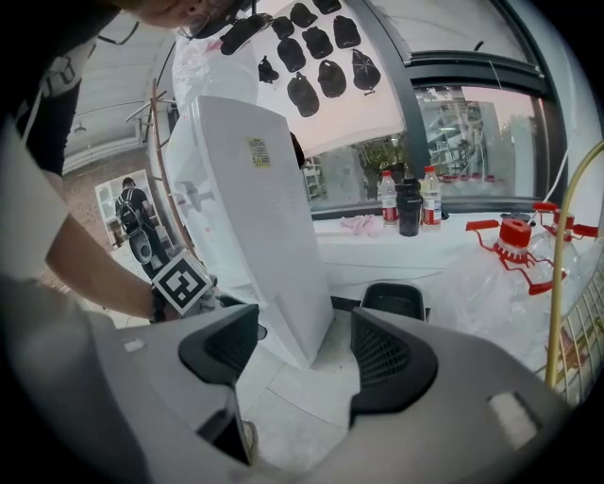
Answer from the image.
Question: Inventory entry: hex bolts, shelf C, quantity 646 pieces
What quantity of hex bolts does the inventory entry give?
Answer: 646 pieces

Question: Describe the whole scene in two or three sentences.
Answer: A gripper with dark ribbed pads points into a bright room, where a tall white boxy object stands in the middle. To the right, bottles and a dark container sit on a white ledge by a window, with large clear containers with red tops nearby. Dark caps hang in rows above, and a person wearing a backpack is in the background on the left.

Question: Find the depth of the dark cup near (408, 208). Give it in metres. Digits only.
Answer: 0.40

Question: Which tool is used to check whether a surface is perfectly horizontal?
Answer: A spirit level

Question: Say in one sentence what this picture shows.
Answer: A wide-angle view from a gripper shows a tall white boxy object near a window ledge with bottles on it, with dark caps hanging above.

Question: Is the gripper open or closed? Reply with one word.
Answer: Open

